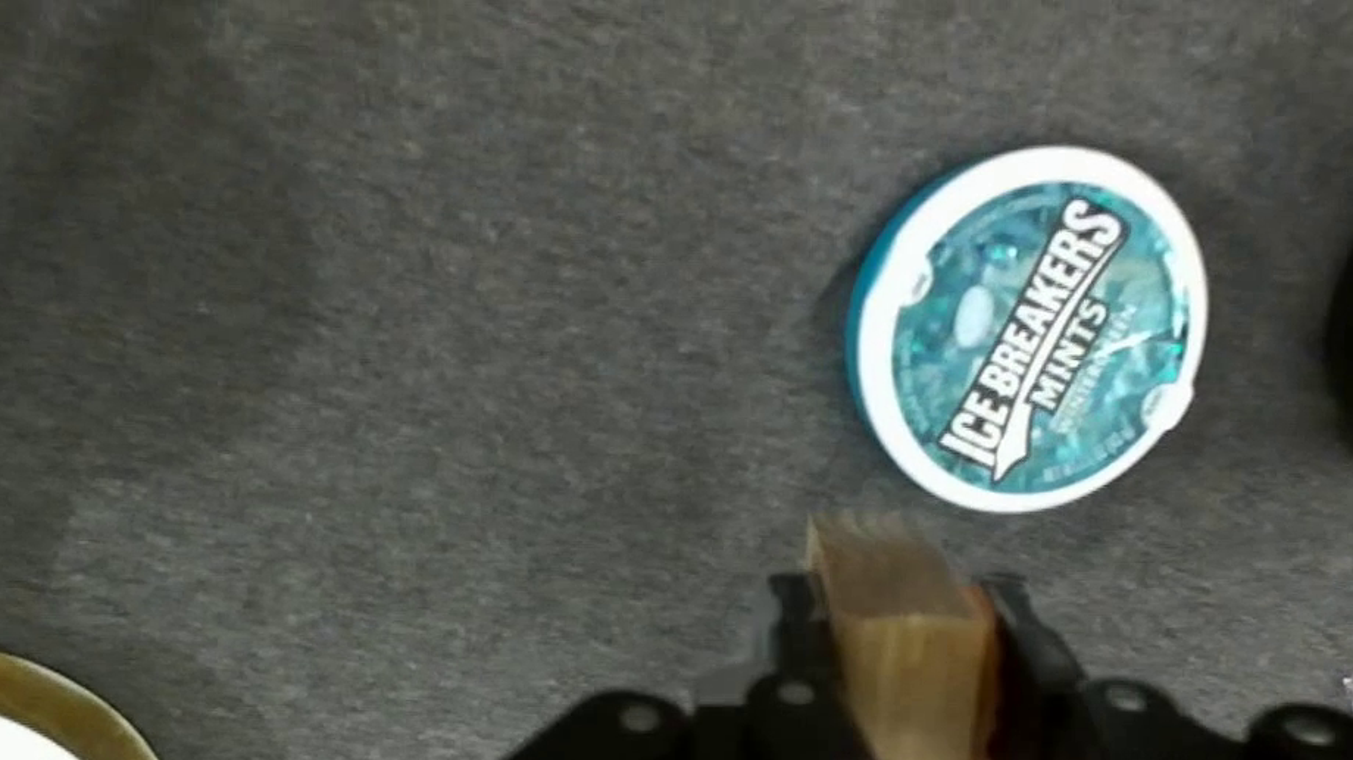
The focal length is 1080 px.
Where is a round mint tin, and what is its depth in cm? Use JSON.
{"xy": [1028, 316], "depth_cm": 22.7}
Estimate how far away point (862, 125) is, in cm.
22.5
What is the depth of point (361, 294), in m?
0.22
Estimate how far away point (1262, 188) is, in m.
0.24
